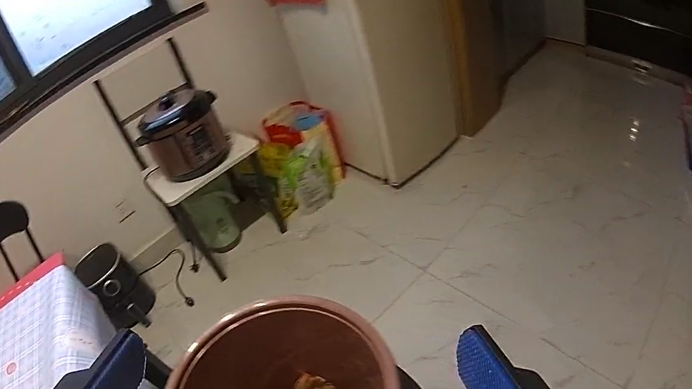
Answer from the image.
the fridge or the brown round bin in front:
The brown round bin
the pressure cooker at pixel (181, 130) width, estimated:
25.6 cm
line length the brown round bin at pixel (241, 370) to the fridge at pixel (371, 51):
112.1 cm
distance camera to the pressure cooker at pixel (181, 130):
118.1 cm
